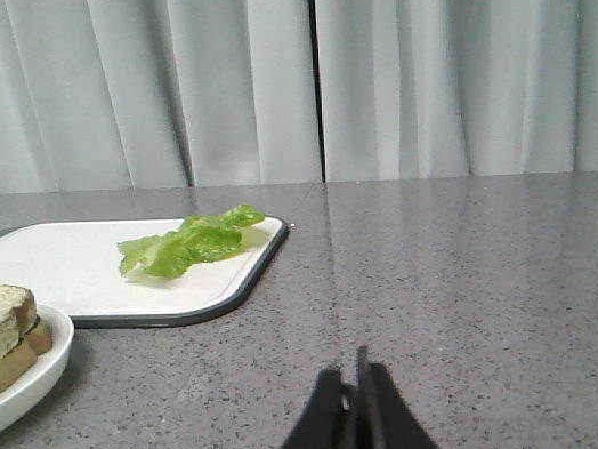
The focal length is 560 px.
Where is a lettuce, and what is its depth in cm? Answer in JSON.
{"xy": [201, 240], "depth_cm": 50.9}
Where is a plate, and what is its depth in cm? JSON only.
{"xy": [6, 409], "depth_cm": 28.2}
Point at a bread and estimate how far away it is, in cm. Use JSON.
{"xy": [16, 335], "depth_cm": 33.5}
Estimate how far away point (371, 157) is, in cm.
76.9
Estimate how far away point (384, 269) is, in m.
0.470
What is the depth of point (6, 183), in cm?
83.1
